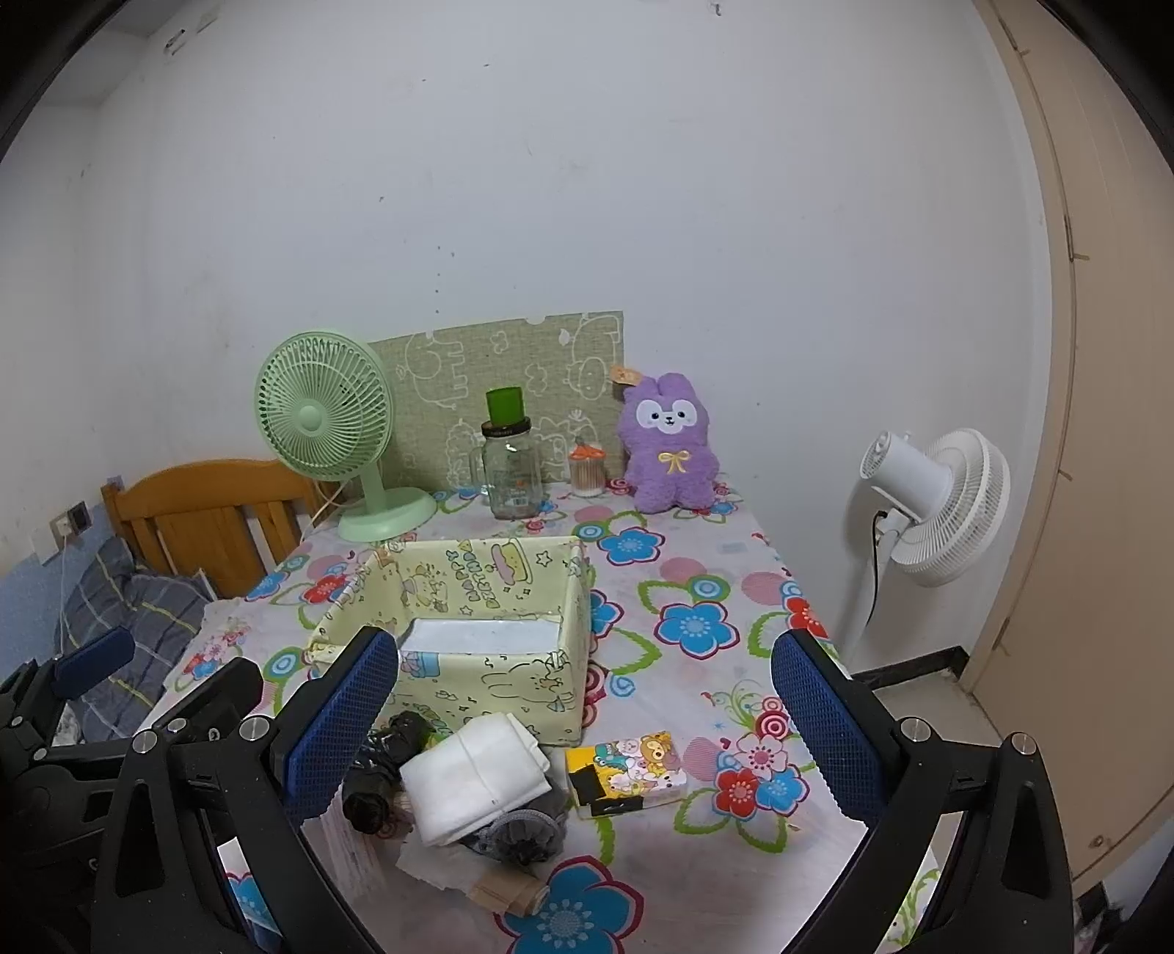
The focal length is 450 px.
Q: Suppose the length of the purple plush bunny minus the length of the white cloth at <491, 766> came out above zero. Must something have gone wrong?
a. no
b. yes
A: a. no
Q: From the camera's view, does putting your hand on the left side of the purple plush bunny and pushing move the purple plush bunny toward the white floor fan?
a. no
b. yes
A: b. yes
Q: To make the purple plush bunny's bounding box enclose the white floor fan as well, do you extend it on the left or right side?
a. left
b. right
A: b. right
